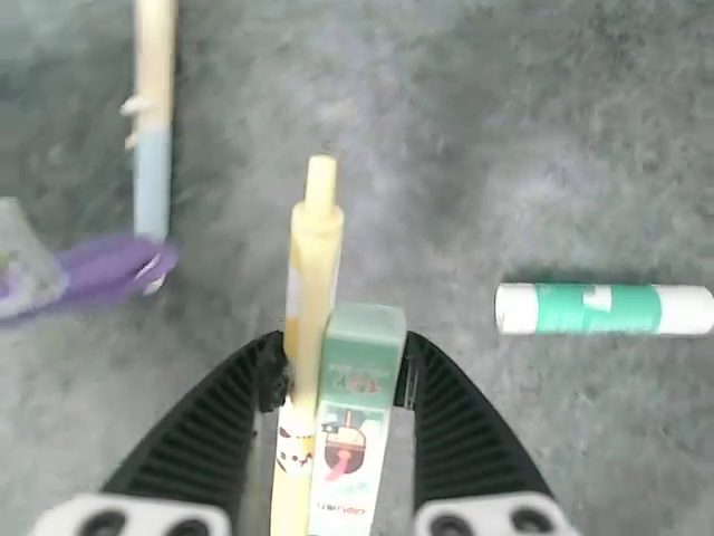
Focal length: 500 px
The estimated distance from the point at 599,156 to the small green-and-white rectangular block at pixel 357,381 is 0.14 metres.
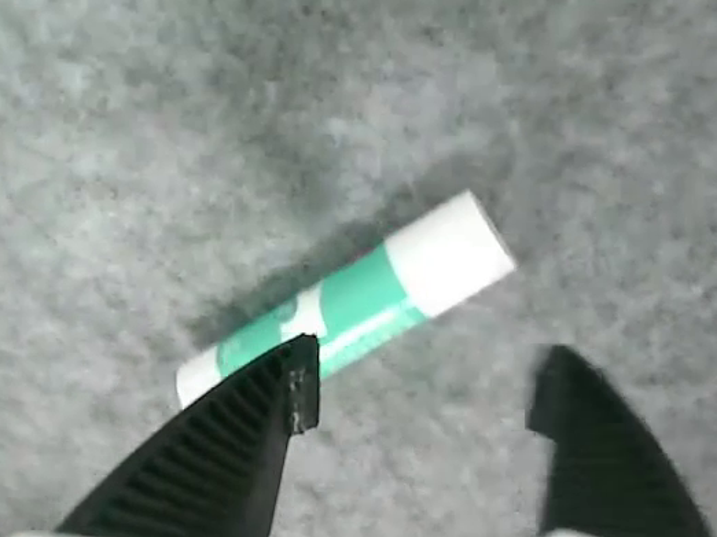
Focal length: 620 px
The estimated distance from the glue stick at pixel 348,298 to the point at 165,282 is 0.04 metres.
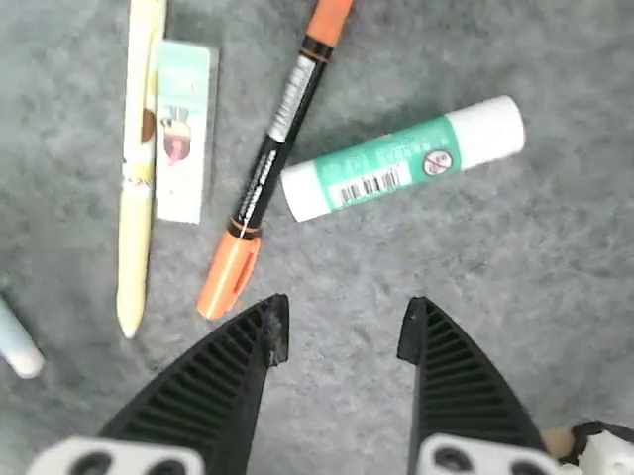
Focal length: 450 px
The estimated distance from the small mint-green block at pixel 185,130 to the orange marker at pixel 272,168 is 0.03 metres.
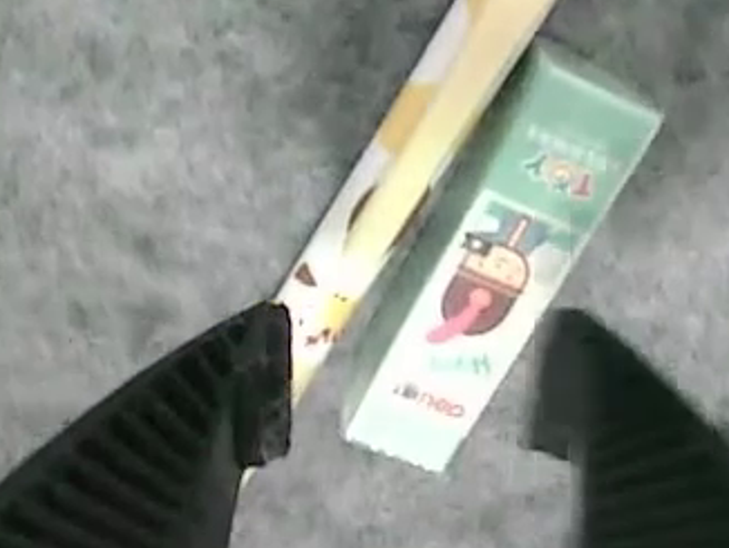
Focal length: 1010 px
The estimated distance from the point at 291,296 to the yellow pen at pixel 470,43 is 0.04 metres.
